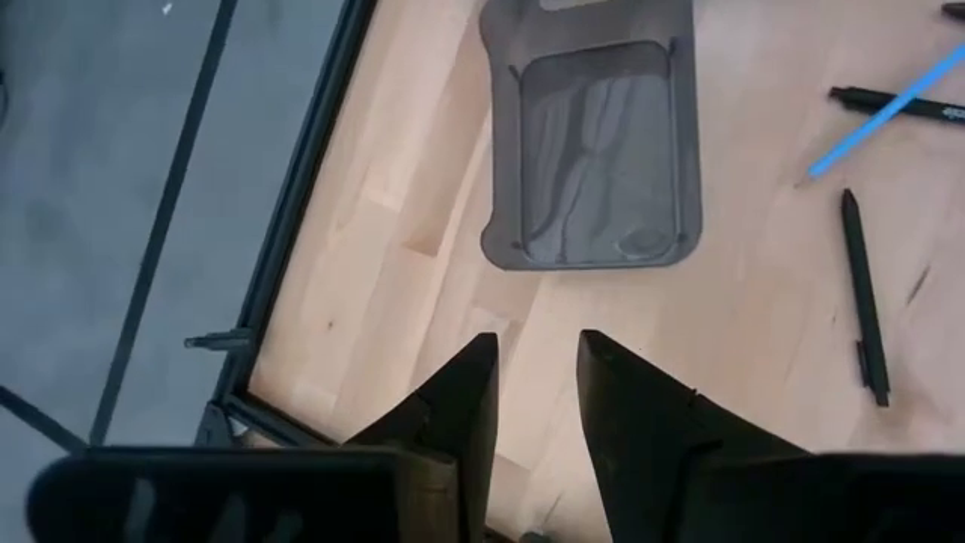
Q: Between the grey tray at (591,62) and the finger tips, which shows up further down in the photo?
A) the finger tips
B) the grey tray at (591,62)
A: A
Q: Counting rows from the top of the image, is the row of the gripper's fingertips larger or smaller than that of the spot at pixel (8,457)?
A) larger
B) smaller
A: B
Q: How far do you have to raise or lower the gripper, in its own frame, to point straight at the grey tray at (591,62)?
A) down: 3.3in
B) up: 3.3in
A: B
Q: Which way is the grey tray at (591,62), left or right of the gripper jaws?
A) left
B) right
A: B
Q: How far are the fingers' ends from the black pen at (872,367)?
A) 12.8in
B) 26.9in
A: A
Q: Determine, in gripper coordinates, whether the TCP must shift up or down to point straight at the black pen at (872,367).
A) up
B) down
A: B
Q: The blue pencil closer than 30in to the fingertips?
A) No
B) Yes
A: B
